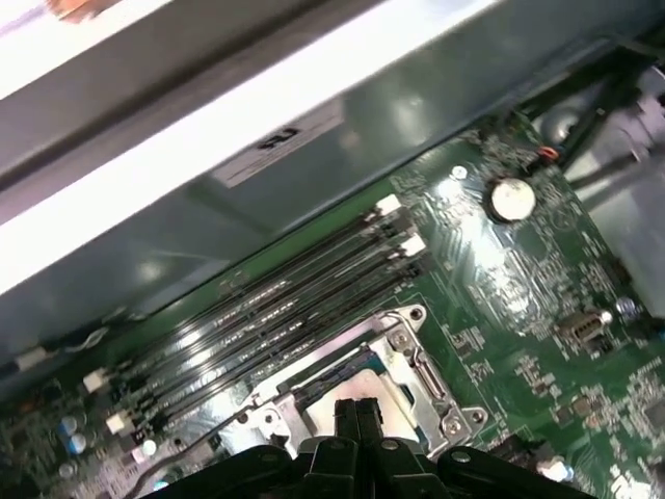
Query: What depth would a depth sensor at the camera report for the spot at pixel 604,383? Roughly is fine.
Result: approximately 19 centimeters
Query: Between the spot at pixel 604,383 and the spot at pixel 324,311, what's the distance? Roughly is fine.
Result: approximately 14 centimeters
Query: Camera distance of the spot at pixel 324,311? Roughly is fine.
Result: approximately 19 centimeters
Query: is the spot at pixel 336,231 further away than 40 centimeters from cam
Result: no
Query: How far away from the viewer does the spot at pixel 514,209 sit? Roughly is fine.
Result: approximately 19 centimeters
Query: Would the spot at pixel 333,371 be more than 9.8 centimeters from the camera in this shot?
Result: yes
